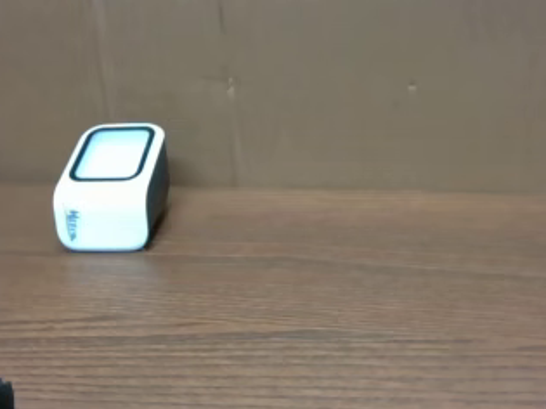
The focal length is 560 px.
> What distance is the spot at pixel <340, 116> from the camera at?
59.4 cm
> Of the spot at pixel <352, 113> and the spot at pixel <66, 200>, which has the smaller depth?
the spot at pixel <66, 200>
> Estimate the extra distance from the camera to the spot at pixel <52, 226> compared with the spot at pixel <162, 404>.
23.8 cm
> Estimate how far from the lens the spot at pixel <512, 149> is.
57.2 cm
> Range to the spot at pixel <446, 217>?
55.4 cm
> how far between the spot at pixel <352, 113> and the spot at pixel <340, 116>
1.3 cm
